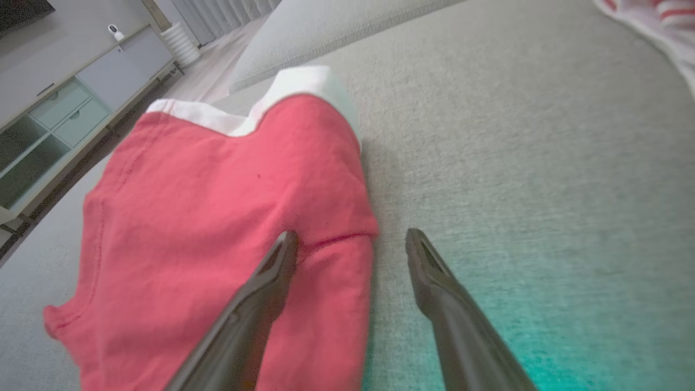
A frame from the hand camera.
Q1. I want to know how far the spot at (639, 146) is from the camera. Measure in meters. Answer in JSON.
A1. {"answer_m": 0.098}

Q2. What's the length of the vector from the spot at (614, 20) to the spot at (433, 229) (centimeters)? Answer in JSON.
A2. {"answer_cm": 17.1}

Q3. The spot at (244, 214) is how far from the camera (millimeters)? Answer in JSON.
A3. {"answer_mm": 111}

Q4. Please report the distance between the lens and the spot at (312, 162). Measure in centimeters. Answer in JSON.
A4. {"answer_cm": 10.9}

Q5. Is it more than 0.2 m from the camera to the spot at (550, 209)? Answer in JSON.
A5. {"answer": false}

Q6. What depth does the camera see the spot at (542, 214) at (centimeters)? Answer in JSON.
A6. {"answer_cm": 9.8}

